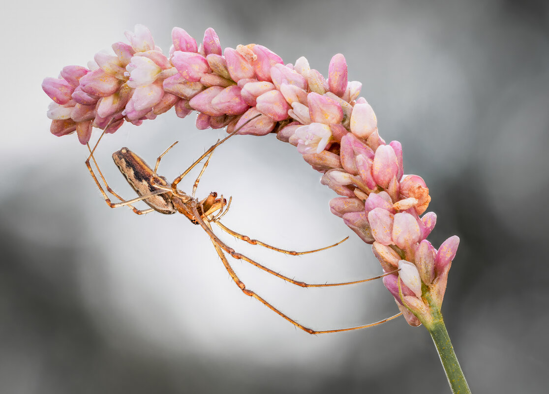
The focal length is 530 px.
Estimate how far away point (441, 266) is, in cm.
3.0
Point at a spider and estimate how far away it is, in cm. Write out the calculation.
Position in the image: (199, 216)
Opposite edges: (88, 146), (371, 326)
Size in pixels = sqrt((371 - 88)**2 + (326 - 146)**2) = 335 px
True size ~ 2.8 cm
Distance = focal length * true size / size in pixels = 530 * 2.8 / 335 = 4.4 cm
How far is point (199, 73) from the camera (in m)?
0.034
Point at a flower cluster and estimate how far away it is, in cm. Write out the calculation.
Position in the image: (283, 114)
Opposite edges: (98, 55), (457, 239)
Size in pixels = sqrt((457 - 98)**2 + (239 - 55)**2) = 403 px
True size ~ 2.5 cm
Distance = focal length * true size / size in pixels = 530 * 2.5 / 403 = 3.3 cm
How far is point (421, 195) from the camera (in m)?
0.030
